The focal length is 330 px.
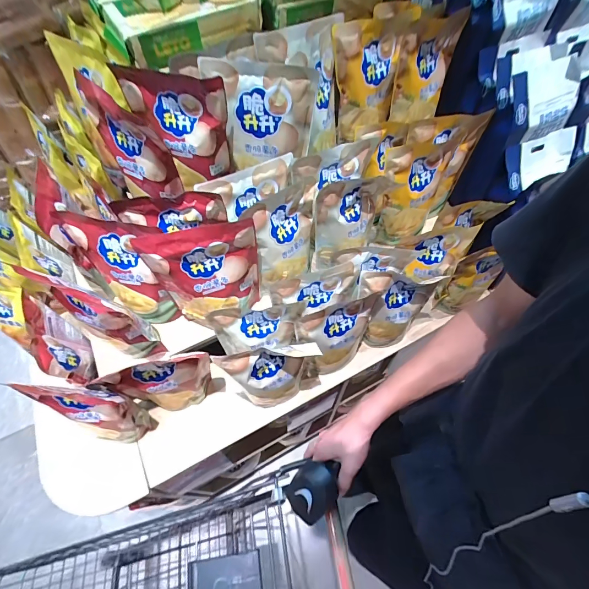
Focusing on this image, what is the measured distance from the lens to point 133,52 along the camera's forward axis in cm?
57.3

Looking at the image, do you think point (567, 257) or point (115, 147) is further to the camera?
point (115, 147)

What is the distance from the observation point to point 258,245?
25.63 inches

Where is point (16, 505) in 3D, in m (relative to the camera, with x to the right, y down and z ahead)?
(-1.064, 0.809, 1.276)

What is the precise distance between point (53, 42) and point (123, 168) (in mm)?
294

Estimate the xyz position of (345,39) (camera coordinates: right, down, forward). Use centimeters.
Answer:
(11.1, -55.7, 72.9)

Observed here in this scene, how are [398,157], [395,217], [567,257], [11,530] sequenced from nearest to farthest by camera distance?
1. [567,257]
2. [398,157]
3. [395,217]
4. [11,530]

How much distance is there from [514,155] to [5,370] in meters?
2.281

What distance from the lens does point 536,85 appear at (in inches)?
31.16

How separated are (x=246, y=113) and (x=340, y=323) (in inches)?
17.52

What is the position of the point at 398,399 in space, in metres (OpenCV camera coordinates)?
(0.153, 0.155, 0.490)

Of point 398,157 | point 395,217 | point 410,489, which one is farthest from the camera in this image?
point 395,217

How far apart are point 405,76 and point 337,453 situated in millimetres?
834

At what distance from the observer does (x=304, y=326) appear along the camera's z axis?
0.642 m

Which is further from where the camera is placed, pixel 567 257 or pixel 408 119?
pixel 408 119

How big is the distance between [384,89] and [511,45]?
34.6cm

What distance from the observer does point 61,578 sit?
825 millimetres

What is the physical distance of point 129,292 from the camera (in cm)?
69.5

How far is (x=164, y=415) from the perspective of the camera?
78.9 centimetres

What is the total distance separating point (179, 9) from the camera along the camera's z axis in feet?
2.008

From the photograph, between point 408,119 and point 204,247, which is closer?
point 204,247

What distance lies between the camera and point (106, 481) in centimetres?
71.4

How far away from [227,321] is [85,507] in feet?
1.601
